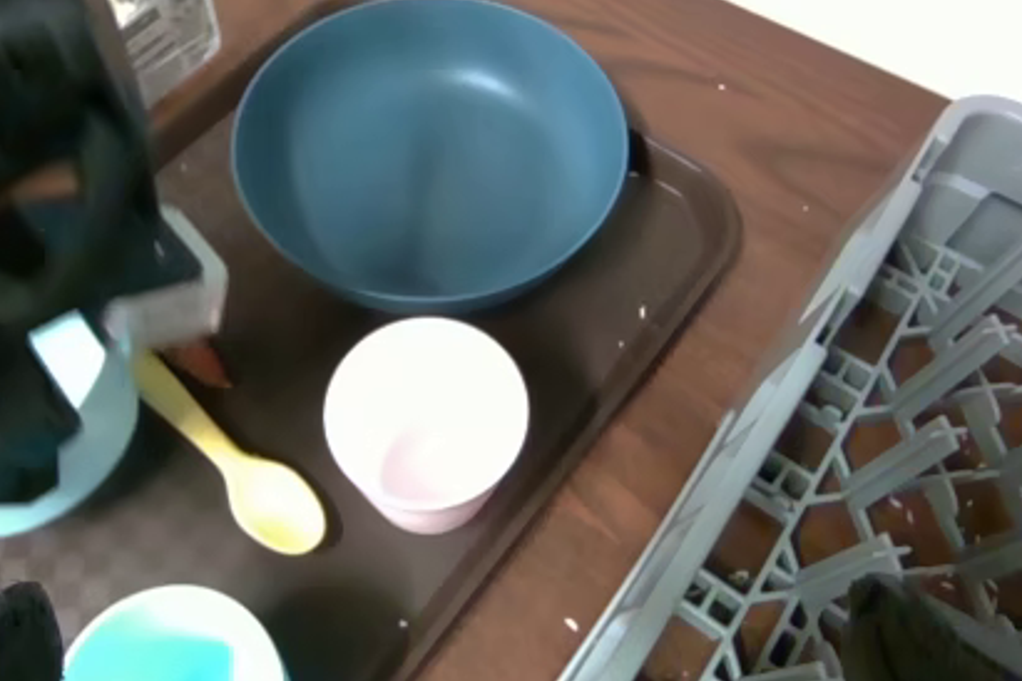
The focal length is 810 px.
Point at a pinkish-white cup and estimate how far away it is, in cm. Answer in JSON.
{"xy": [428, 406], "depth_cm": 34.8}
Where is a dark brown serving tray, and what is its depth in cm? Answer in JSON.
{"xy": [356, 605], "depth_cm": 35.2}
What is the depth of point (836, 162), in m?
0.459
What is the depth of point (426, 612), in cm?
35.0
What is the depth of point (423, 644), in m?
0.344
